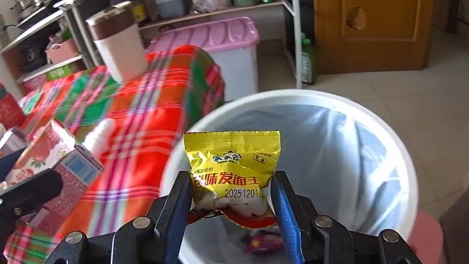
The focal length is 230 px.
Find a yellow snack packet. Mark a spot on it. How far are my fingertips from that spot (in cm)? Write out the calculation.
Where the fingertips would meet: pixel (231, 184), depth ≈ 12.9 cm
Yellow snack packet: pixel (232, 165), depth ≈ 11.0 cm
Forward = object depth - fingertip depth = 11.0 - 12.9 = -1.9 cm
Right of the fingertips ≈ 0.0 cm
Down from the fingertips ≈ -1.5 cm
Straight-line distance = √(forward² + right² + down²) = √((-1.9)² + 0.0² + (-1.5)²) = 2.4 cm
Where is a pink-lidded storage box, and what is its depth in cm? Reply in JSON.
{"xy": [230, 40], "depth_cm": 93.3}
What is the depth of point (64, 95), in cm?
41.7
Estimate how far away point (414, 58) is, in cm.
103.6
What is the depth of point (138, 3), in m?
1.109
